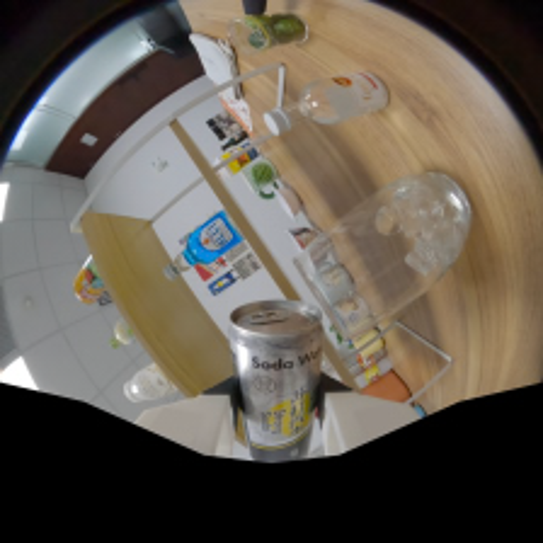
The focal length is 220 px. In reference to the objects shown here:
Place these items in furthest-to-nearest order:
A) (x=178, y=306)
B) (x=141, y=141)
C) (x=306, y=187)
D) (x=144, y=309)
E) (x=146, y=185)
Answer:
(x=146, y=185) > (x=306, y=187) > (x=178, y=306) > (x=144, y=309) > (x=141, y=141)

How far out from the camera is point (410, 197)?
94 millimetres

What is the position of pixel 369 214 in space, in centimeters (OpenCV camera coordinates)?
(5.3, -3.2, 10.3)

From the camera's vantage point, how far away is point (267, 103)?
28.6 cm

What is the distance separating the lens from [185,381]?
21.7cm

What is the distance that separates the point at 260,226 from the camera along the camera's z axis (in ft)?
6.544

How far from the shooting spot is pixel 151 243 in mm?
338

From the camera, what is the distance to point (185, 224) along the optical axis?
78.44 inches

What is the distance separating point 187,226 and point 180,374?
2014 millimetres

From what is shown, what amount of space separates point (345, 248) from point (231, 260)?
6.523 feet

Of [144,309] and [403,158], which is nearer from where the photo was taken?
[403,158]

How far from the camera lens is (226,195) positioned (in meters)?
0.178

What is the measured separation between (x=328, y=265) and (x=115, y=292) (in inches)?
9.04

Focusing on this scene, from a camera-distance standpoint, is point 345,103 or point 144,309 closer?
point 345,103

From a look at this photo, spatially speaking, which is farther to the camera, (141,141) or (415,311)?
(415,311)

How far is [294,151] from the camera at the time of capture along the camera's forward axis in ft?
1.194

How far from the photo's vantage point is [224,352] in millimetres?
351

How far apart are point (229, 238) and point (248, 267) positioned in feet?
6.086

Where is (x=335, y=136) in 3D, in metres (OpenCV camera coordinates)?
(0.078, -0.166, 0.211)

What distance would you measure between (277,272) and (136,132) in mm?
3010

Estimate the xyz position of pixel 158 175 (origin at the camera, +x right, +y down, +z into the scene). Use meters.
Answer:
(-1.249, -1.079, 1.923)

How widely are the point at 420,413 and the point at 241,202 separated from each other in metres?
2.070

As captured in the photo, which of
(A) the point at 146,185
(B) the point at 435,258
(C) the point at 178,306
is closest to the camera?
(B) the point at 435,258
